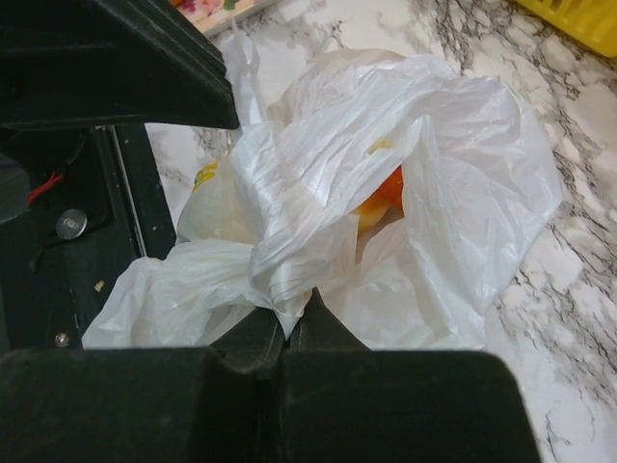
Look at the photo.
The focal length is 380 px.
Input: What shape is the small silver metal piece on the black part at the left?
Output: Round, like a disc
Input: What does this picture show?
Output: A black gripper holds a crumpled white plastic bag with something orange and yellow inside, above a white marble-patterned surface.
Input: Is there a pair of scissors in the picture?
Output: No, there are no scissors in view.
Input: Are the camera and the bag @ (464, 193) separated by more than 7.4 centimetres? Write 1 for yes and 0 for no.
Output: 1
